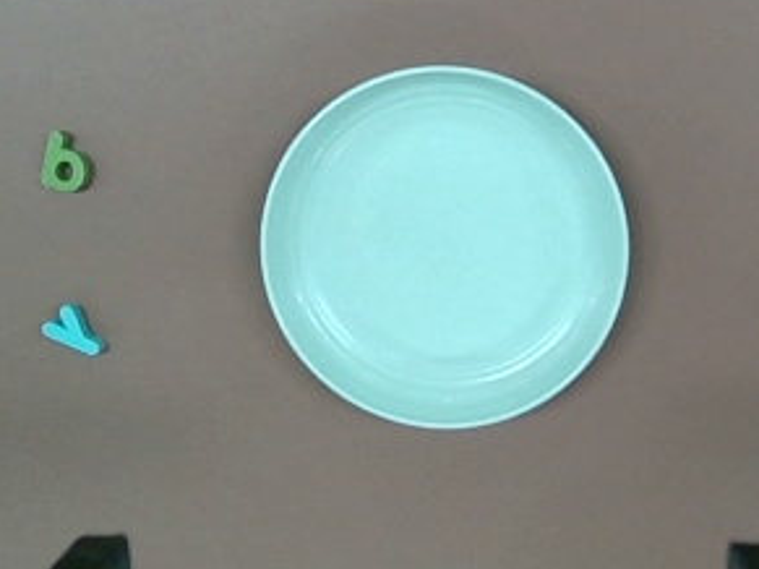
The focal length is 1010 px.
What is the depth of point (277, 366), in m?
0.582
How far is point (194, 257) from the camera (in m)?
0.575
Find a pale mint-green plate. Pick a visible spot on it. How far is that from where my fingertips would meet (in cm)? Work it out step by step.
Where the fingertips would meet: pixel (438, 565), depth ≈ 16.4 cm
Pale mint-green plate: pixel (442, 225), depth ≈ 56.1 cm
Forward = object depth − fingertip depth = 56.1 − 16.4 = 39.7 cm
Right of the fingertips ≈ -2.4 cm
Down from the fingertips ≈ -4.4 cm
Distance = √(forward² + right² + down²) = √(39.7² + (-2.4)² + (-4.4)²) = 40.0 cm
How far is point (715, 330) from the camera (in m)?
0.568
